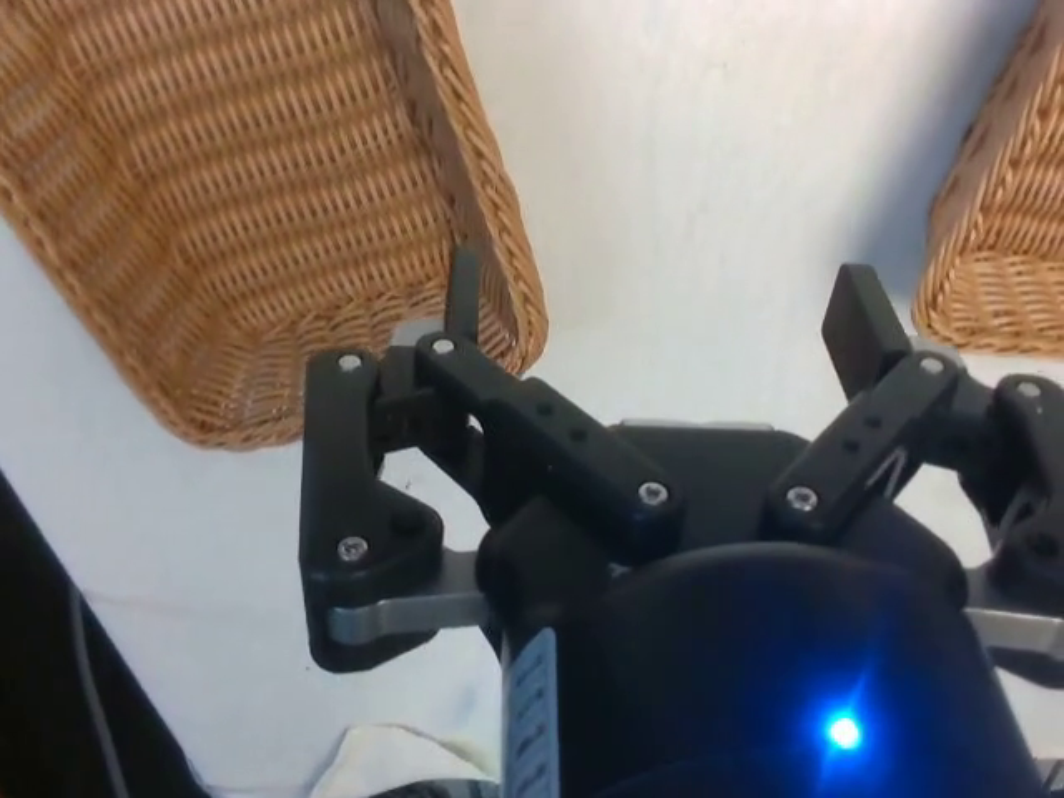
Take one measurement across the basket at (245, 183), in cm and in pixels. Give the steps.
True size ~ 21.1 cm
Opposite edges: (12, 224), (521, 224)
Apparent size = 521 - 12 = 509 px
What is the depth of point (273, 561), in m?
0.68
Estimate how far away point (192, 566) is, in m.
0.67
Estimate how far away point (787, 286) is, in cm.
55.5
